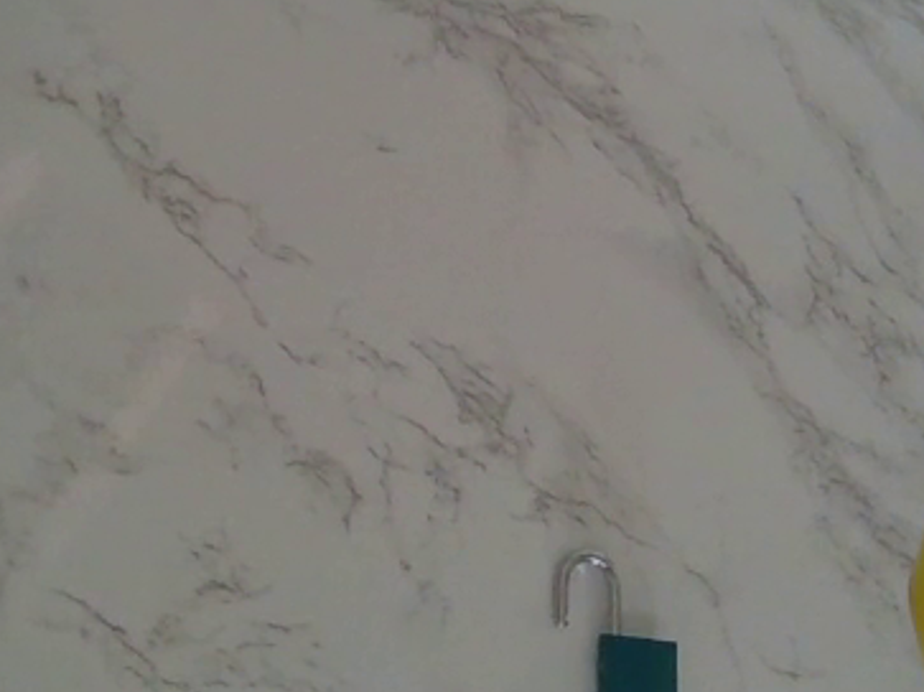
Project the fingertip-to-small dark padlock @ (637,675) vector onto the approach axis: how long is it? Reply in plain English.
0.126 m in the pointing direction.
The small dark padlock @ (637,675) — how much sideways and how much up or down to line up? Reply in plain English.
Go 0.066 m to the right and 0.186 m down.
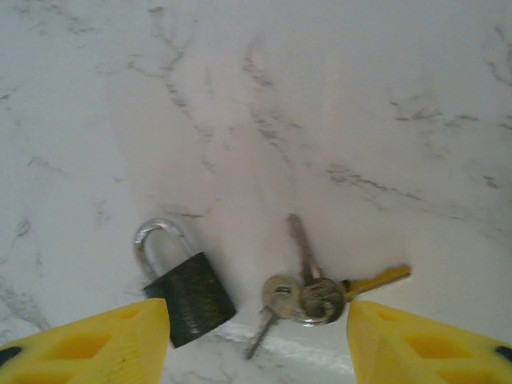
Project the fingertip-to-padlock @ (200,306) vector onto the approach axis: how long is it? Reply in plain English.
0.021 m in the pointing direction.
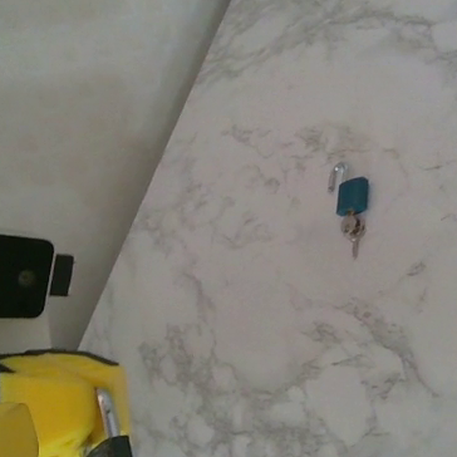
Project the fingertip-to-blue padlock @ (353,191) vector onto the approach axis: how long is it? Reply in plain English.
0.277 m in the pointing direction.
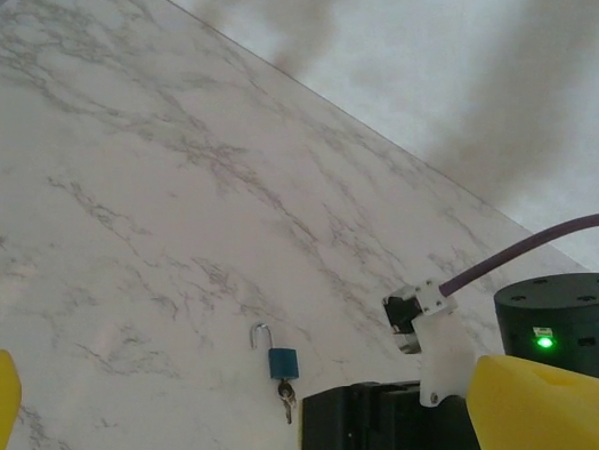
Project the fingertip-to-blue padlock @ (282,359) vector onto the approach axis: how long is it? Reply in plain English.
0.212 m in the pointing direction.
